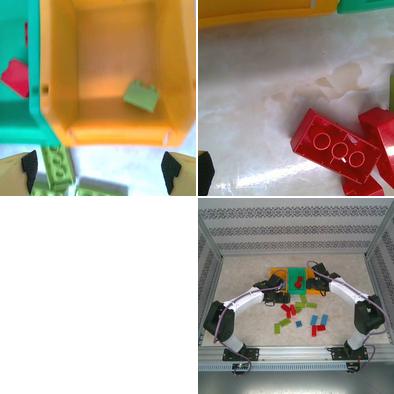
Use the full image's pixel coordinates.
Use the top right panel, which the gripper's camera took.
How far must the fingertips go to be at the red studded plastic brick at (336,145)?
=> 2.9 inches from the fingertips.
